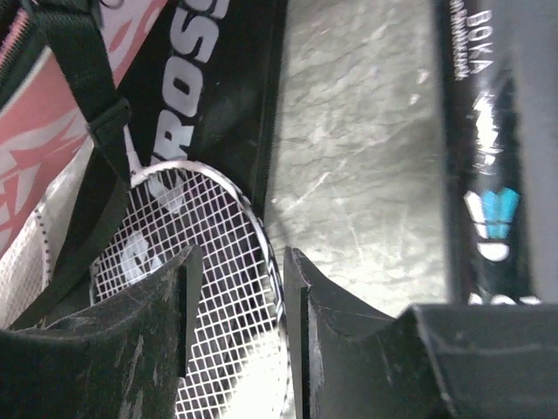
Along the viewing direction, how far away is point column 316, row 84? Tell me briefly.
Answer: Depth: 276 millimetres.
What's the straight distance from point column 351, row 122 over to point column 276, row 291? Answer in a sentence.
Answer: I'd say 130 millimetres.
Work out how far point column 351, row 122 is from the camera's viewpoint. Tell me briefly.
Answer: Approximately 263 millimetres.
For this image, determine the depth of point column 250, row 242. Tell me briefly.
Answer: Maybe 285 millimetres.
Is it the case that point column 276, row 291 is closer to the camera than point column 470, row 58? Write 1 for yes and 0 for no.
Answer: 0
